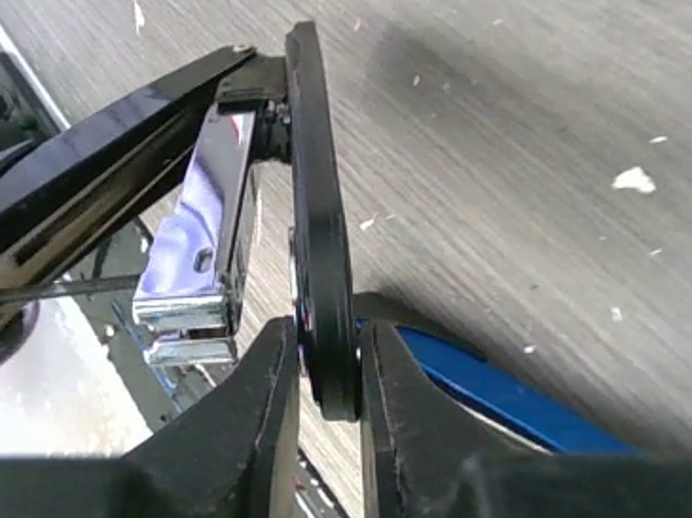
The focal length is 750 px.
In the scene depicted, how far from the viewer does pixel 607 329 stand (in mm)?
211

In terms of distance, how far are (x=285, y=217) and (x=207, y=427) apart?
228 mm

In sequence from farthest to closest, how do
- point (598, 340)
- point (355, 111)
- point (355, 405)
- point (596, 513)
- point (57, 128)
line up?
point (57, 128)
point (355, 111)
point (598, 340)
point (355, 405)
point (596, 513)

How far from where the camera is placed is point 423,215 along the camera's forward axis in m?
0.256

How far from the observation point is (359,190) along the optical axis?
279 mm

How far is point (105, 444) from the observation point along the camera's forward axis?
1.654ft

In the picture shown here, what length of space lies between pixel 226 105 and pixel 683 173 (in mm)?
119

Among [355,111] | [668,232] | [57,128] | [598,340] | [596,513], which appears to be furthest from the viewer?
[57,128]

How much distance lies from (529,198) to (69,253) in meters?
0.131

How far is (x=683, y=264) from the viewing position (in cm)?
19.2

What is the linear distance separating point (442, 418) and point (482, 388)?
136 millimetres

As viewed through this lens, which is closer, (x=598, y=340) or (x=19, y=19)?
(x=598, y=340)

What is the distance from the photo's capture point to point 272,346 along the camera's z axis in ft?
0.409

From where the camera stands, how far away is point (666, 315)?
0.197 metres

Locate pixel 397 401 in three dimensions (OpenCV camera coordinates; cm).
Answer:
(0.7, 1.9, 9.9)

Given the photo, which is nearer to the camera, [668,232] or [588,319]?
[668,232]

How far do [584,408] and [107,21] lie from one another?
1.082 ft

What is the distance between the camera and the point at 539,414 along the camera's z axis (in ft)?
0.698

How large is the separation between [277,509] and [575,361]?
156 mm

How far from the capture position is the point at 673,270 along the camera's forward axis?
0.194 meters

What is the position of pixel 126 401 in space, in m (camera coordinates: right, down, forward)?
(-0.137, 0.089, 0.466)

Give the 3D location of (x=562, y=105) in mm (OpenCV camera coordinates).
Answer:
(61, -43, 210)
